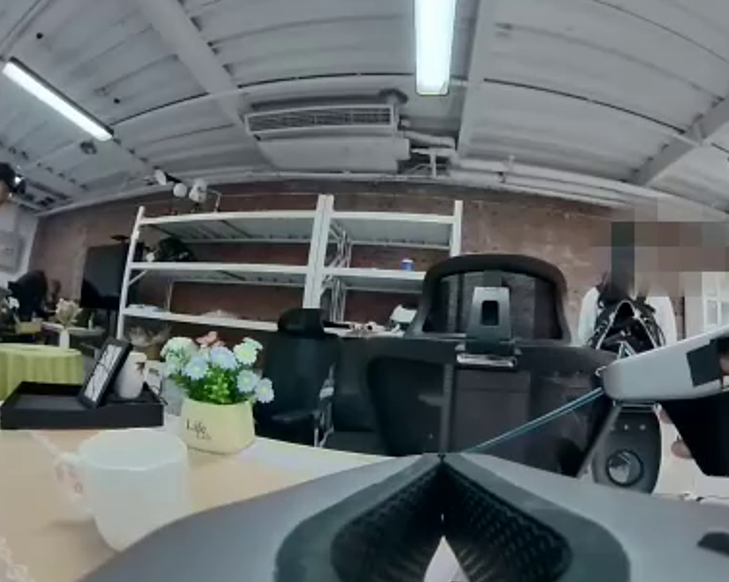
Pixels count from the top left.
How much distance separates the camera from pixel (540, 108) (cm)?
About 185 cm
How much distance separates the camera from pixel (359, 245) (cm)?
About 270 cm
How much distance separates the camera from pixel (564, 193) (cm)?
About 225 cm
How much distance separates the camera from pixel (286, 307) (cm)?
About 274 cm
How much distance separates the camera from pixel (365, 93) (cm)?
About 216 cm
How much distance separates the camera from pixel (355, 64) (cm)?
About 189 cm
